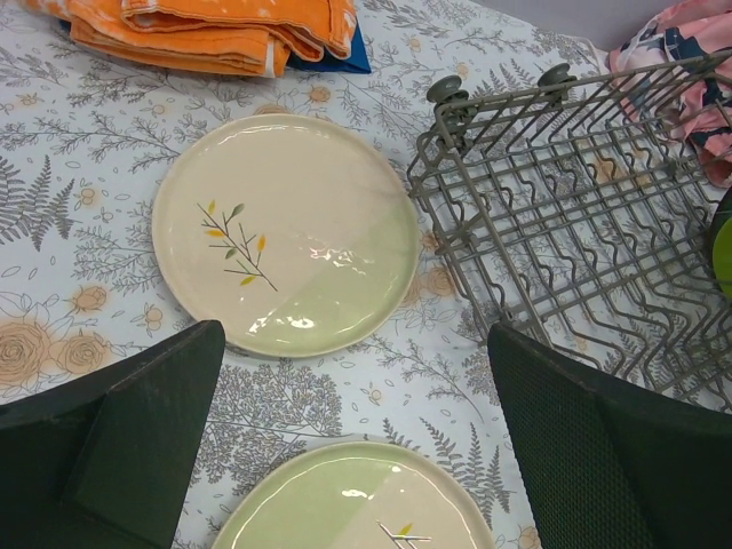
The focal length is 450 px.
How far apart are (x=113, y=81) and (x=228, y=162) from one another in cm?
12.2

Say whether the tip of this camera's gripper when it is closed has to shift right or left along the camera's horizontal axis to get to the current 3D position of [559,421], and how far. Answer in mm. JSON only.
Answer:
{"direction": "right", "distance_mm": 45}

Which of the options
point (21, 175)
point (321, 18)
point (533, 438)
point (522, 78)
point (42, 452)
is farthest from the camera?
point (522, 78)

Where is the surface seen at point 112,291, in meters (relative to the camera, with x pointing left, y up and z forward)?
(0.176, -0.009, 0.321)

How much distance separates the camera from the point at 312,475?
0.308 m

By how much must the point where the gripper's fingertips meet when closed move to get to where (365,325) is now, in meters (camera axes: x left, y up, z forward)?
(-0.008, -0.018, 0.202)

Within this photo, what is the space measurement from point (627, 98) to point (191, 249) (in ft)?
1.676

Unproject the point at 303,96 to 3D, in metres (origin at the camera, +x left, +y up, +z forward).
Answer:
(0.050, 0.169, 0.416)

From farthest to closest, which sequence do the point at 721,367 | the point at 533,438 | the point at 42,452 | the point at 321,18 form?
1. the point at 721,367
2. the point at 321,18
3. the point at 533,438
4. the point at 42,452

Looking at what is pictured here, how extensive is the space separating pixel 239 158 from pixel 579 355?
0.337m

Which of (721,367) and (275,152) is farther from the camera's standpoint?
(721,367)

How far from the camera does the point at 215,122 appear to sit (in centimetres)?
38.5

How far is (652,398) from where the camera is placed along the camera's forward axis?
0.084 m

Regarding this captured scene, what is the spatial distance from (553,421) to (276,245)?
28.3 cm

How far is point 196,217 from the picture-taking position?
345mm

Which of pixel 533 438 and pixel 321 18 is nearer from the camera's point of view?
pixel 533 438

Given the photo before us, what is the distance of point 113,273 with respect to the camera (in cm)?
32.5

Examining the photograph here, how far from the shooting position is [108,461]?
83mm

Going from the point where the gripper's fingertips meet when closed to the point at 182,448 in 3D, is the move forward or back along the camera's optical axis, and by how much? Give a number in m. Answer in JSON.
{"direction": "back", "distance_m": 0.032}

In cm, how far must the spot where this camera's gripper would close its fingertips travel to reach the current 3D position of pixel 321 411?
20.1

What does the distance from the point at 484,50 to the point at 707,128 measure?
276mm

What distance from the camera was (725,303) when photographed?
0.461 m

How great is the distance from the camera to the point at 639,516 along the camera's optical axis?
2.74 inches

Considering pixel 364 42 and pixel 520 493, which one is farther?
pixel 364 42

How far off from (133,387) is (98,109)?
35.4 centimetres

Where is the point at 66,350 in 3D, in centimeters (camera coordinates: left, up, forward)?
(19.7, -4.9, 30.2)

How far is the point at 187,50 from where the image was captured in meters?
0.341
